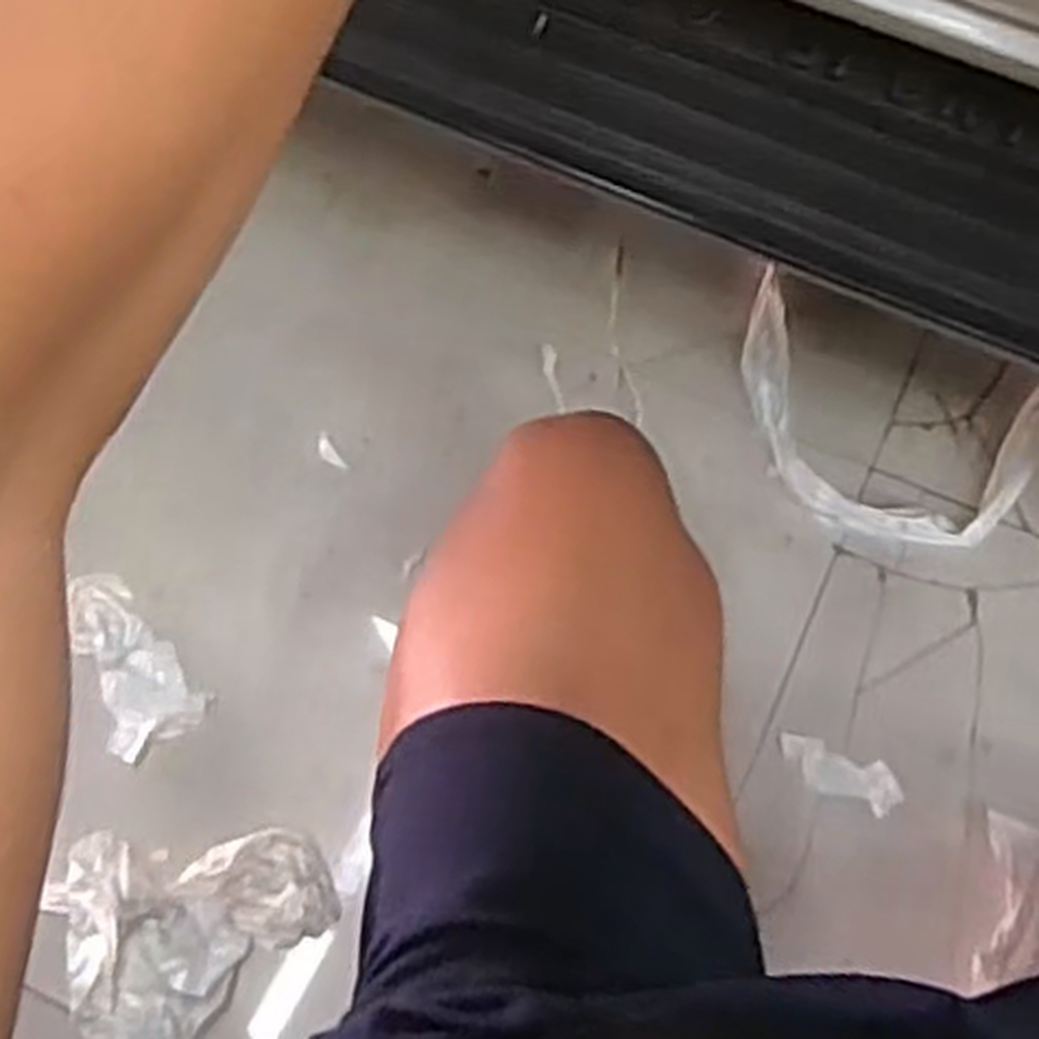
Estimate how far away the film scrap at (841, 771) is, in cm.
94.0
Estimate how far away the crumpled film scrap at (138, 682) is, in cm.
98.0
